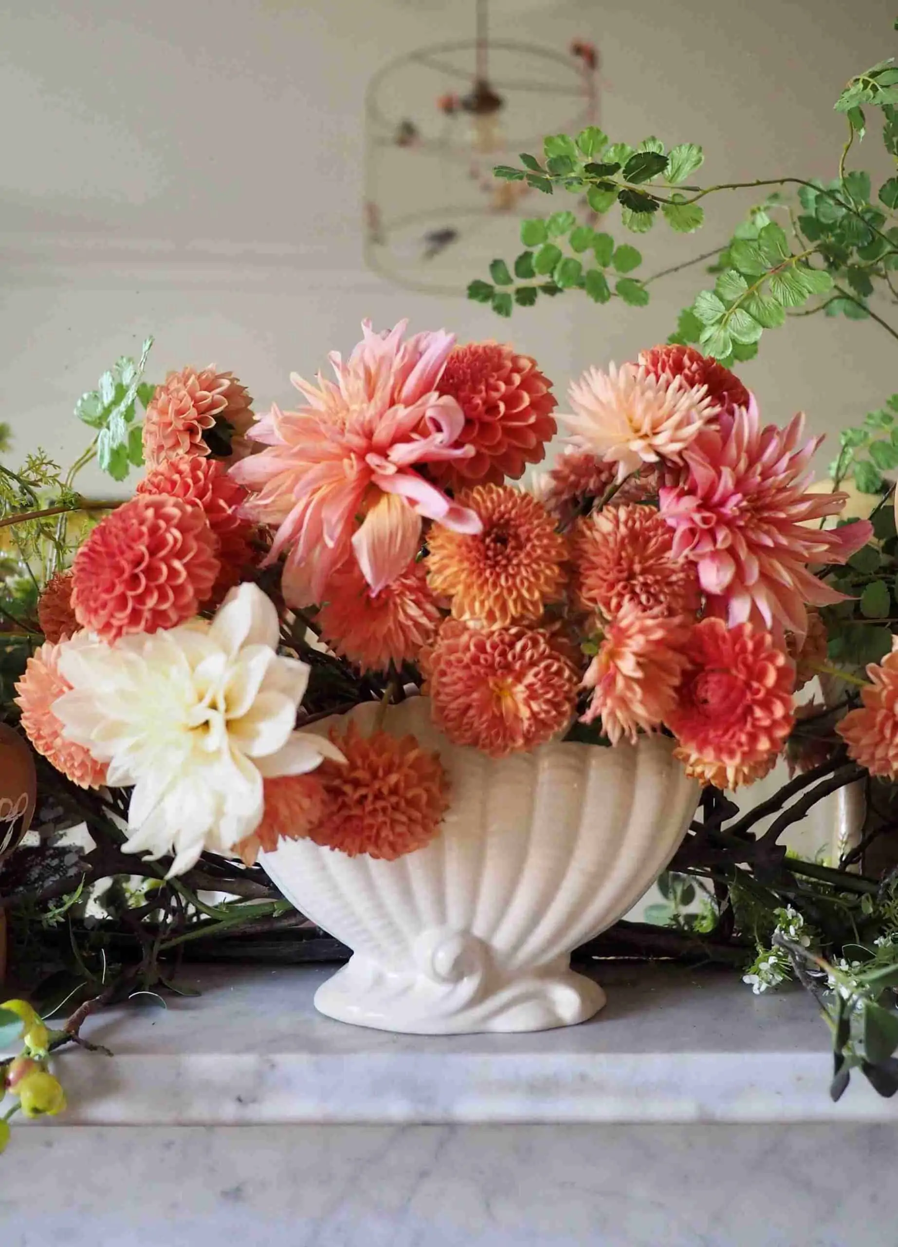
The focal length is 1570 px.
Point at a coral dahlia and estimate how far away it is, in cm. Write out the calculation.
Location: (359, 463)
Edge pixels: (286, 600), (429, 333)
Apparent size = √((429 - 286)² + (600 - 333)²) = 303 px
Real size ≈ 17.6 cm
Depth = focal length · real size / apparent size = 1570 · 17.6 / 303 = 91.2 cm
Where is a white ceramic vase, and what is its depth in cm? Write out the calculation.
Location: (492, 884)
Edge pixels: (317, 993), (687, 780)
Apparent size = √((687 - 317)² + (993 - 780)²) = 427 px
Real size ≈ 27.7 cm
Depth = focal length · real size / apparent size = 1570 · 27.7 / 427 = 101.8 cm
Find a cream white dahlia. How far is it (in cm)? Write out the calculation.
Location: (193, 724)
Edge pixels: (156, 856), (233, 589)
Apparent size = √((233 - 156)² + (856 - 589)²) = 278 px
Real size ≈ 15.6 cm
Depth = focal length · real size / apparent size = 1570 · 15.6 / 278 = 88.1 cm
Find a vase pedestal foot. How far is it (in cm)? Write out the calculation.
Location: (457, 1000)
Edge pixels: (315, 998), (604, 1000)
Apparent size = √((604 - 315)² + (1000 - 998)²) = 289 px
Real size ≈ 19.3 cm
Depth = focal length · real size / apparent size = 1570 · 19.3 / 289 = 104.8 cm
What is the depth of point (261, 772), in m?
0.877
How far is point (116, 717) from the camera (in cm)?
89.0
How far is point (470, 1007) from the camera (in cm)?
103.1
